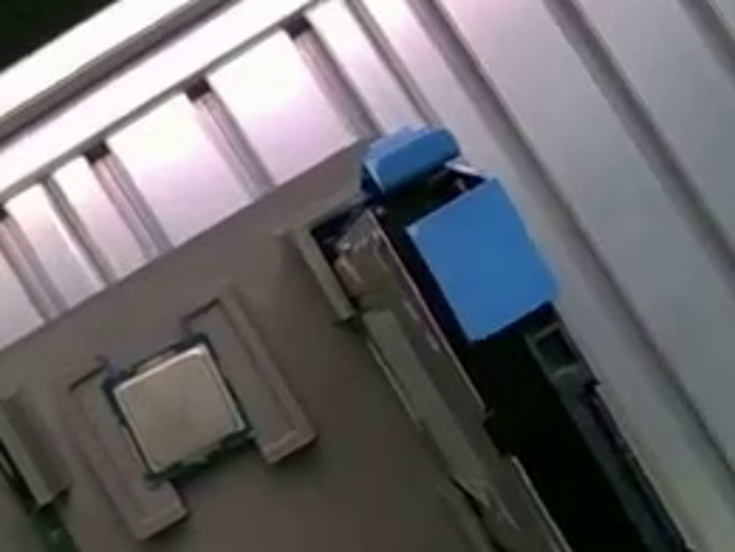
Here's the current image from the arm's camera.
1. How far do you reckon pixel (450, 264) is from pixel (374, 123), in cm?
17 cm.
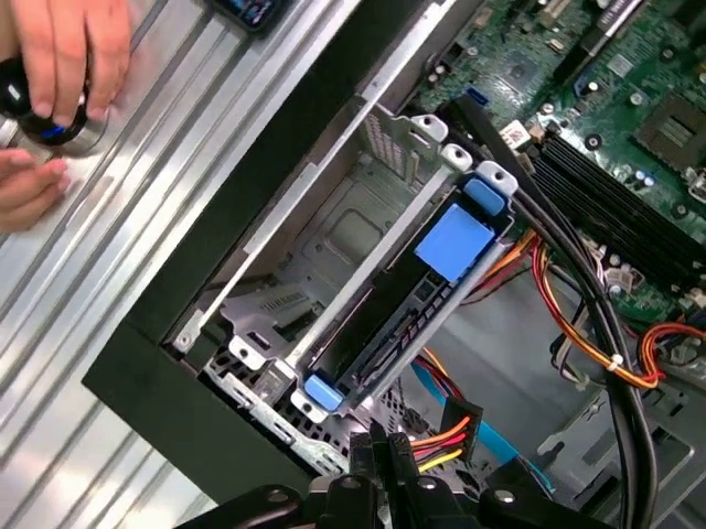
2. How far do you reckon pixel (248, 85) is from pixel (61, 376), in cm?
30 cm.
